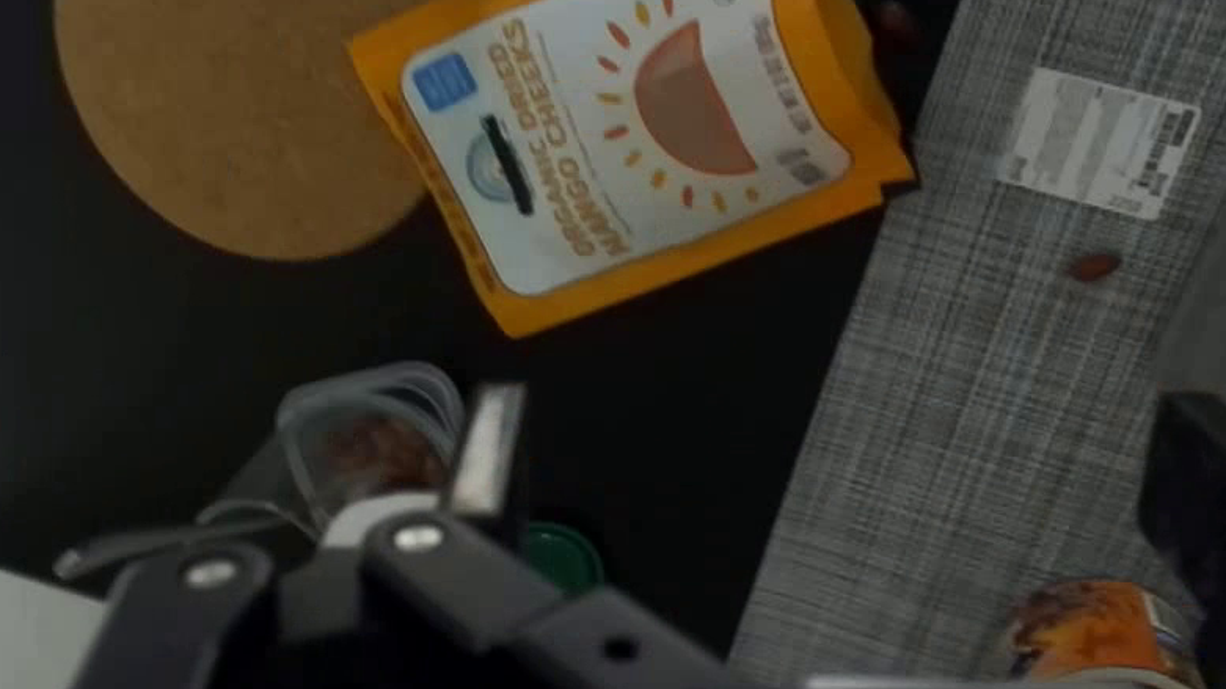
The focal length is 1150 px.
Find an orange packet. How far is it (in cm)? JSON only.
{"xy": [628, 94], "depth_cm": 42.1}
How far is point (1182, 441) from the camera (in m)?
0.149
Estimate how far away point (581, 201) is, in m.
0.457
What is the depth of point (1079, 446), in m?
0.468
